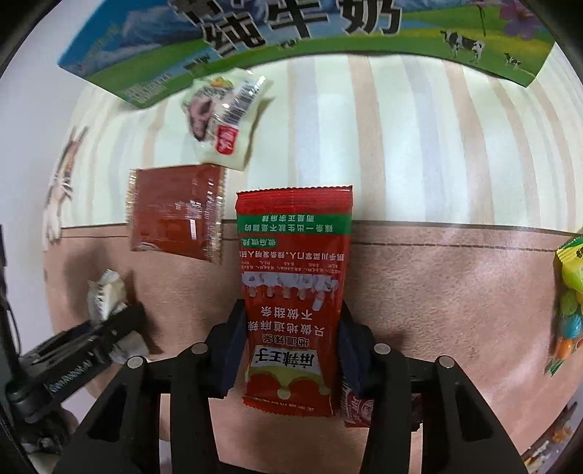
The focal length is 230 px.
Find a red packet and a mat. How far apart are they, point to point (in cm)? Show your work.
Red packet: pixel (293, 292), depth ≈ 9.2 cm
Mat: pixel (456, 292), depth ≈ 10.3 cm
Offset in the image plane ≈ 9.4 cm
Depth offset = 10.3 - 9.2 = 1.1 cm
Distance = sqrt(offset in the image plane^2 + depth offset^2) = sqrt(9.4^2 + 1.1^2) = 9.5 cm
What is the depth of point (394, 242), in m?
0.112
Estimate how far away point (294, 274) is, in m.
0.091
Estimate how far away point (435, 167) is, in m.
0.104
